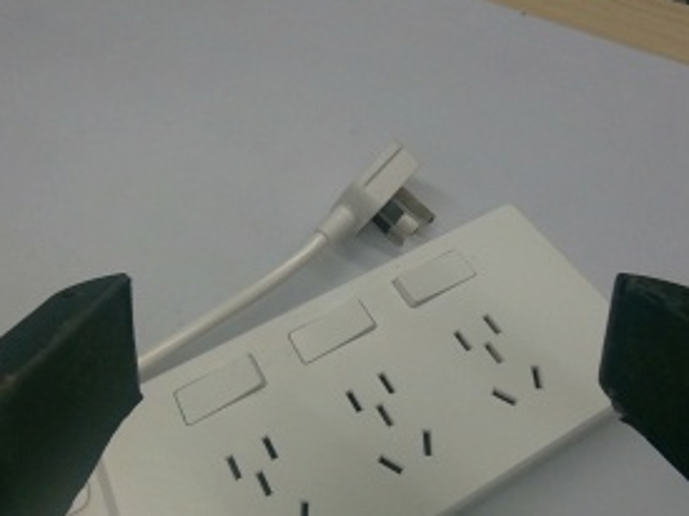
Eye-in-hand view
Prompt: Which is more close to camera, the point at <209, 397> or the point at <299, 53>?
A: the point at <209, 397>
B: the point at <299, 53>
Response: A

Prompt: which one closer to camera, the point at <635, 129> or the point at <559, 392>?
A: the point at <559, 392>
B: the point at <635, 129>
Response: A

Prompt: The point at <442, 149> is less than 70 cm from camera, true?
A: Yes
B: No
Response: A

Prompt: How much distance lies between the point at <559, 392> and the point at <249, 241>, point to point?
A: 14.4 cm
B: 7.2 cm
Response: A

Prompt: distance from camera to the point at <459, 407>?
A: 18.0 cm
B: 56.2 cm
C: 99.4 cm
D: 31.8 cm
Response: A

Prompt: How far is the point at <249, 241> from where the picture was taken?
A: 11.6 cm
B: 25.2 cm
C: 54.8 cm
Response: B

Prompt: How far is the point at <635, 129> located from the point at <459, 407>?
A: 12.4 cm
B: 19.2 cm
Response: B

